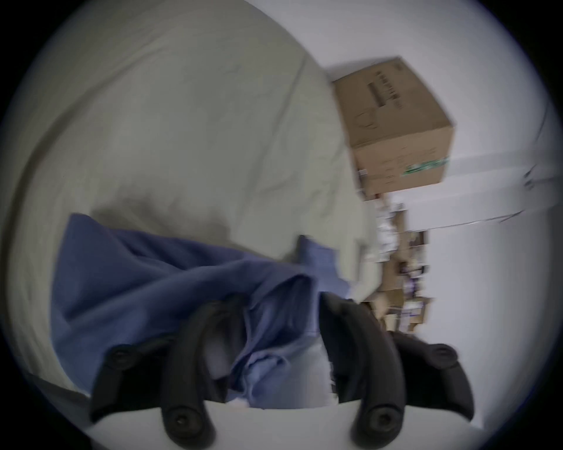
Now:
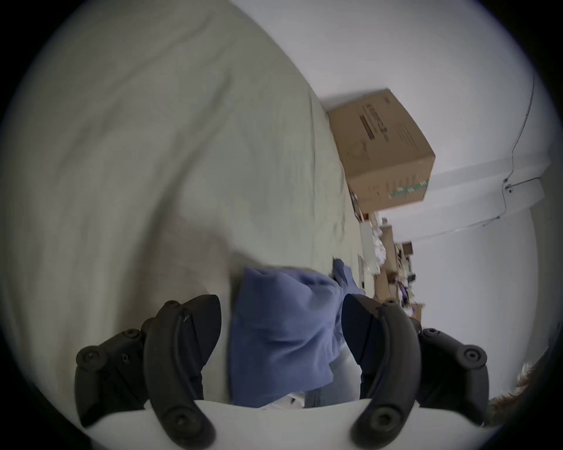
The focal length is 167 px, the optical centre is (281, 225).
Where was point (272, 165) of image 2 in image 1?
[186, 106]
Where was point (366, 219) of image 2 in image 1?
[374, 199]
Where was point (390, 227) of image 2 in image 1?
[404, 211]
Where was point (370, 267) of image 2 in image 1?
[371, 253]
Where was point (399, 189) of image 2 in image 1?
[413, 165]
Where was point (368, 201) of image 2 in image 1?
[379, 178]
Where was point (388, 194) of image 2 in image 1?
[401, 171]
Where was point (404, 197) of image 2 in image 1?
[419, 177]
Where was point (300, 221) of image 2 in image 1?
[227, 175]
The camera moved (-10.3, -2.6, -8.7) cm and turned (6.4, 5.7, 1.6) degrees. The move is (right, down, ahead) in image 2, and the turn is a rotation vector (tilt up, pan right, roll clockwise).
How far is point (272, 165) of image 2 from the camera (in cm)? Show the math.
Same point in image 1: (186, 106)
Lens distortion: too large to triangulate
Depth by eye ≈ 21.5 cm
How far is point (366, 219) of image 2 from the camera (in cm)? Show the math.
Same point in image 1: (374, 199)
Lens distortion: too large to triangulate
Depth by eye ≈ 114.8 cm
